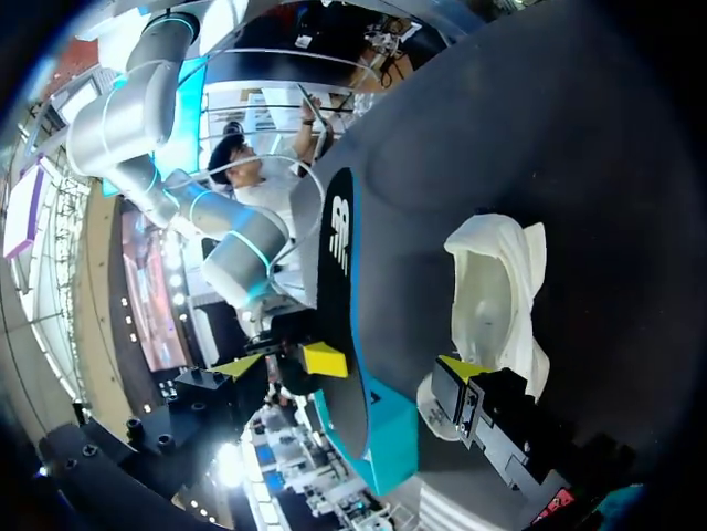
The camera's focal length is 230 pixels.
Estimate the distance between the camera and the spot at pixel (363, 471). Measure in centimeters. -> 50.5 cm
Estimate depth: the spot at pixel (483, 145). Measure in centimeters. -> 23.4 cm
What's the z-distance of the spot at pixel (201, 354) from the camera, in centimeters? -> 554.2 cm
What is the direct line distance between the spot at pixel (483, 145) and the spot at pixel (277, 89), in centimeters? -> 201.5 cm
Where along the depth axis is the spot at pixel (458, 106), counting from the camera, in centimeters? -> 24.2 cm
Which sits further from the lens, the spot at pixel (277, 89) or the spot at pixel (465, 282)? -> The spot at pixel (277, 89)
